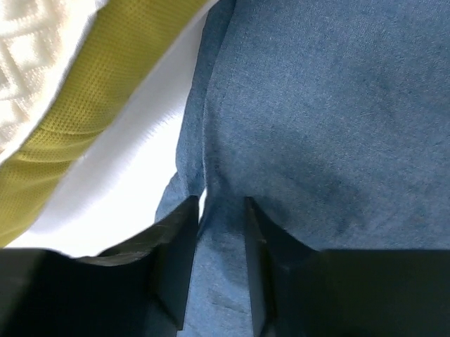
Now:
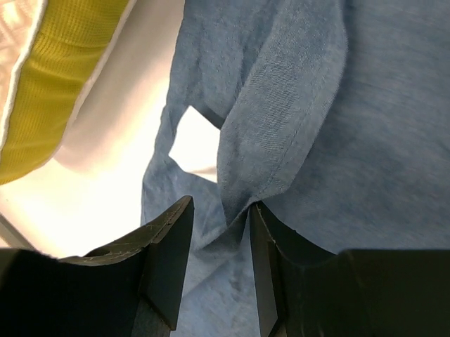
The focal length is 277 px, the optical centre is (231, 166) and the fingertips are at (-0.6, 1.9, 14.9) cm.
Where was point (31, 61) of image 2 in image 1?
[18, 155]
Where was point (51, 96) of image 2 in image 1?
[35, 182]
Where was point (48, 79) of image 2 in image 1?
[35, 167]
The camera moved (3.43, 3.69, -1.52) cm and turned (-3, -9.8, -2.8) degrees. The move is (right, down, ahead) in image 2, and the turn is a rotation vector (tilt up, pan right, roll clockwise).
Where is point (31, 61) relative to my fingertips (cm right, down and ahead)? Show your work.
In image 1: (18, 155)
Lens distortion: small
Corrected for the turn = (18, 155) rotated by (3, 9.8, 2.8) degrees = (86, 134)
Parallax in y = 134 − 61 = 73 px
Pixels from centre = 134 − 166 = -32 px
Depth = (focal length × move down − pixels from centre × move ahead) ÷ parallax = (277 × 3.69 − (-32) × (-1.52)) ÷ 73 = (1022.13 − 48.64) ÷ 73 = 973.49 ÷ 73 = 13.3 cm
Right of the camera ≈ -9.8 cm
Down from the camera ≈ -5.1 cm
Offset = (right, down, depth) − fingertips = (-9.8, -5.1, 13.3) − (-0.6, 1.9, 14.9) = (-9.2, -7.0, -1.6) cm
Would closing now pinch that exact spot? no
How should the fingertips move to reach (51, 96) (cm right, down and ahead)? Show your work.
In image 1: (35, 182)
Lens distortion: small
Corrected for the turn = (35, 182) rotated by (3, 9.8, 2.8) degrees = (99, 159)
Parallax in y = 159 − 96 = 63 px
Pixels from centre = 159 − 166 = -7 px
Depth = (focal length × move down − pixels from centre × move ahead) ÷ parallax = (277 × 3.69 − (-7) × (-1.52)) ÷ 63 = (1022.13 − 10.64) ÷ 63 = 1011.49 ÷ 63 = 16.1 cm
Right of the camera = (x − centre x) × depth ÷ focal length = (51 − 231) × 16.1 ÷ 277 = -10.5 cm
Down from the camera = (y − centre y) × depth ÷ focal length = (96 − 166) × 16.1 ÷ 277 = -4.1 cm
Offset = (right, down, depth) − fingertips = (-10.5, -4.1, 16.1) − (-0.6, 1.9, 14.9) = (-9.9, -6.0, 1.2) cm
Would closing now pinch that exact spot? no
